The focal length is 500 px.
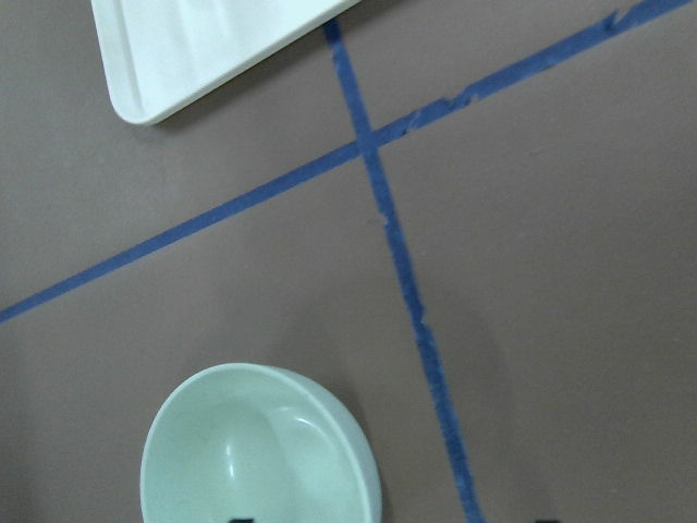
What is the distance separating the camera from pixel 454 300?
0.26 metres

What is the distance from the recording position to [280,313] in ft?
1.00

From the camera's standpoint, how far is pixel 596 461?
9.02 inches

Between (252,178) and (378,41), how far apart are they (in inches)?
4.35

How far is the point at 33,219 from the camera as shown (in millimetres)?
406

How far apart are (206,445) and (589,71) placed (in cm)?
27.9

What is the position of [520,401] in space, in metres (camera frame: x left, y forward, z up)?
(-0.082, 0.244, -0.069)

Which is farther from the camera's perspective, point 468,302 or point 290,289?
point 290,289

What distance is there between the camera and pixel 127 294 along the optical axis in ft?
1.17

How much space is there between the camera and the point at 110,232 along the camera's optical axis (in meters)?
0.37

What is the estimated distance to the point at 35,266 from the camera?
0.40m

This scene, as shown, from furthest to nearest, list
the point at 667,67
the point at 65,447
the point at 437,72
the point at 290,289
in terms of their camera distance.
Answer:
the point at 65,447 > the point at 290,289 > the point at 437,72 > the point at 667,67

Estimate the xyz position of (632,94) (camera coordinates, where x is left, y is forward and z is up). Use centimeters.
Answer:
(-12.9, 22.9, 7.5)

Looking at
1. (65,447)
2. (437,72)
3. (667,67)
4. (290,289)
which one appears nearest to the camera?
(667,67)

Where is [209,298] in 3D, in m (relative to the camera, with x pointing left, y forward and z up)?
(0.091, 0.327, -0.025)

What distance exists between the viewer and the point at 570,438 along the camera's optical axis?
234 millimetres

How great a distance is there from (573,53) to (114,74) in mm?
300

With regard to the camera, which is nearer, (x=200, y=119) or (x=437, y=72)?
(x=437, y=72)

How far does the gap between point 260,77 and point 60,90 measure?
0.19 m

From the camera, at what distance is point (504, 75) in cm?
25.3

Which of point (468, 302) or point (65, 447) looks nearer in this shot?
point (468, 302)

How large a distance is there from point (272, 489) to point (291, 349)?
0.08 m

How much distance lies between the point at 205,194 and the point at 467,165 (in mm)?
172
